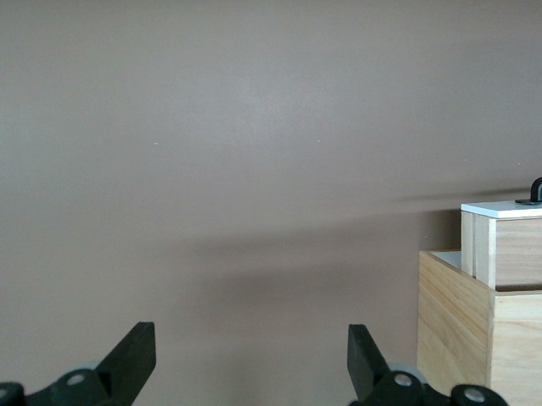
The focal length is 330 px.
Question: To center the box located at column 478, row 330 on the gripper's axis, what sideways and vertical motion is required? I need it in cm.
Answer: right: 27.0 cm and down: 11.6 cm

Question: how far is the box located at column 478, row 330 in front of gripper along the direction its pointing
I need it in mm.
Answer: 240 mm

